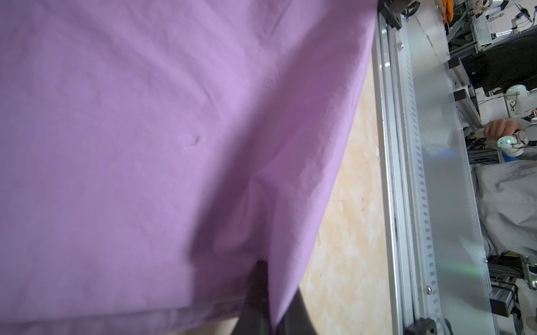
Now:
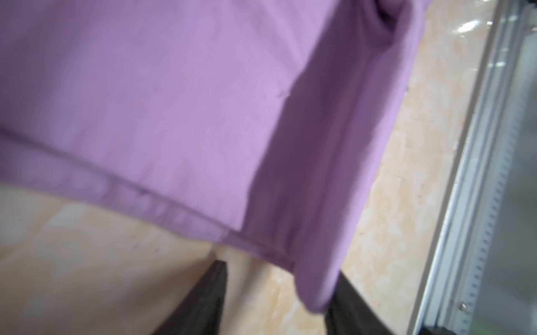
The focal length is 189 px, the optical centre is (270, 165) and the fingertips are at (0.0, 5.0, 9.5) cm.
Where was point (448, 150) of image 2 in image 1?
[373, 158]
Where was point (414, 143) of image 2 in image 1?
[343, 165]
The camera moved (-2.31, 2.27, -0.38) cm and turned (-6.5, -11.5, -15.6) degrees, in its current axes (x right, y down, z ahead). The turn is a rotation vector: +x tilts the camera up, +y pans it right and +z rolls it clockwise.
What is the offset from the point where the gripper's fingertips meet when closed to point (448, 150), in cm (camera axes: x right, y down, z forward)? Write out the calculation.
Same point in image 1: (373, 158)
Lens distortion: small
Without the rotation = (373, 158) rotated by (6.5, 11.5, 15.6) degrees = (430, 172)
Shift in y = 172 - 150 = 22 px
Pixels from centre = 172 - 165 = 7 px
Depth = (focal length * move down - pixels from centre * move ahead) / shift = (189 * 2.27 - 7 * (-0.38)) / 22 = (429.03 - (-2.66)) / 22 = 431.69 / 22 = 19.6 cm
Right of the camera = (x - centre x) * depth / focal length = (448 - 270) * 19.6 / 189 = 18.5 cm
Down from the camera = (y - centre y) * depth / focal length = (150 - 165) * 19.6 / 189 = -1.6 cm
From the fingertips = (right, down, depth) - fingertips = (18.5, -1.6, 19.6) - (0.0, 5.0, 9.5) = (18.5, -6.6, 10.1) cm
Between the fingers? no
